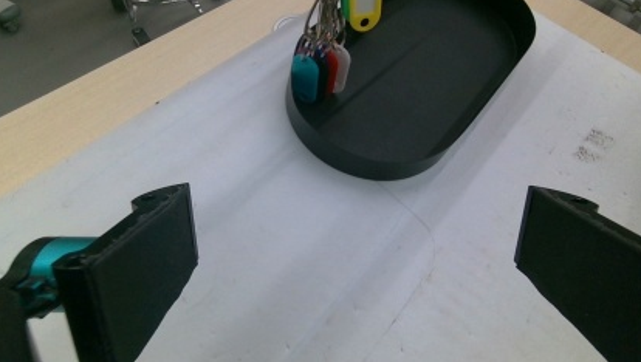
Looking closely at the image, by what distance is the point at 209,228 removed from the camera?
0.755ft

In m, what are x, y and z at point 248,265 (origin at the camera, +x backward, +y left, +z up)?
(-0.222, 0.047, -0.056)

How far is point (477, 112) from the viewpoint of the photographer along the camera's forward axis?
0.990ft

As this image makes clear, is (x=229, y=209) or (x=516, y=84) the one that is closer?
(x=229, y=209)

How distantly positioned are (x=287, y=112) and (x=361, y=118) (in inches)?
2.49

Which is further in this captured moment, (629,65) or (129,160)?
(629,65)

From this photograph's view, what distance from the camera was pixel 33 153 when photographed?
24.4 cm

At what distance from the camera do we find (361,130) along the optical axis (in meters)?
0.281

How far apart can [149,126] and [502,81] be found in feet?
1.052

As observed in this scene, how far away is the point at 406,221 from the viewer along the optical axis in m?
0.250

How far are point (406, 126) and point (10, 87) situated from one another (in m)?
1.246

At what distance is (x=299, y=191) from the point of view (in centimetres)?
25.1

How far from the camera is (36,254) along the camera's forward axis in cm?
7.1

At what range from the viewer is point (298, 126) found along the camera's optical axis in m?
0.260

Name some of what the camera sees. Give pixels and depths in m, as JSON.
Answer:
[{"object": "tags", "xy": [319, 67], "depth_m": 0.249}, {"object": "tray", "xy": [366, 158], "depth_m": 0.239}]

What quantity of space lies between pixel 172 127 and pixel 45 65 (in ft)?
3.704

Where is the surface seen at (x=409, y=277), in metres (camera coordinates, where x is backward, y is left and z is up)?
(-0.231, -0.061, -0.067)

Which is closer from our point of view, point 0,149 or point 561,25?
point 0,149
